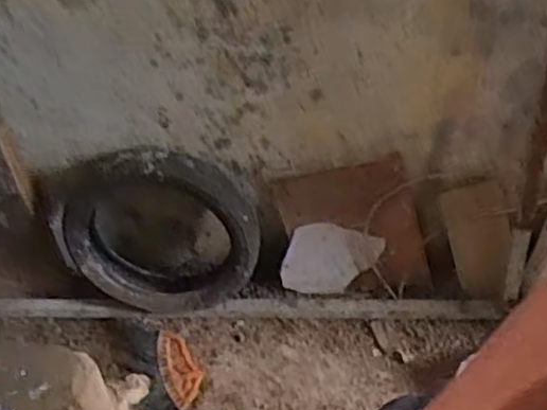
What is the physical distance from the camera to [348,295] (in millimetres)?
2014

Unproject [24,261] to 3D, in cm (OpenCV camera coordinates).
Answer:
(-72.7, 16.7, 218.4)

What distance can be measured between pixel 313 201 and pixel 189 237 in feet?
2.23

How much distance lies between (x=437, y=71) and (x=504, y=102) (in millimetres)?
187

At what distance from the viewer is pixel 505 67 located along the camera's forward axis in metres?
1.54

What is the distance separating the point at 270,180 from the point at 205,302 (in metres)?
0.45

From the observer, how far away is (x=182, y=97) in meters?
1.68

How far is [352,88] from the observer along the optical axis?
1.72 meters

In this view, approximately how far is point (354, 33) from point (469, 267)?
2.640 feet

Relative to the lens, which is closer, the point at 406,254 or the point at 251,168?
the point at 251,168

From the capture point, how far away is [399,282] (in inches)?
78.79

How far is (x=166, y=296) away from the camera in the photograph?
2.02 m

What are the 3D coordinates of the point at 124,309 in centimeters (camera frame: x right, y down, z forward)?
(-42.5, 30.1, 209.5)

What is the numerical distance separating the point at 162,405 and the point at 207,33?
0.94 meters

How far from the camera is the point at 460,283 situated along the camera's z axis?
201.5 cm

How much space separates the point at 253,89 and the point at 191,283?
23.59 inches

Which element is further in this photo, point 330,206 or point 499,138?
point 330,206

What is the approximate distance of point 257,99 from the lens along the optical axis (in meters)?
1.74

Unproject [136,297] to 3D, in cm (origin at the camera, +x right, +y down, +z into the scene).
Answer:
(-38.4, 26.0, 205.9)

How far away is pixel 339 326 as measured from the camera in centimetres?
194.9

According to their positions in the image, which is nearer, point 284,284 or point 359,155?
point 359,155
